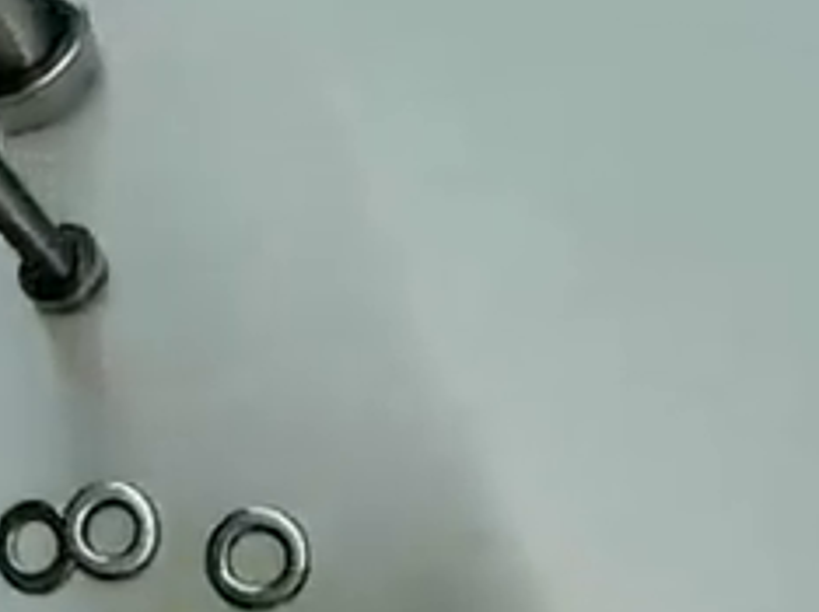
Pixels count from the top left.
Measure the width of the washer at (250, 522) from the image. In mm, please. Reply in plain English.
The real-world width of the washer at (250, 522) is close to 19 mm.
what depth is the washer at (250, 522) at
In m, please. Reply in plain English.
The washer at (250, 522) has a depth from the camera of 0.137 m.
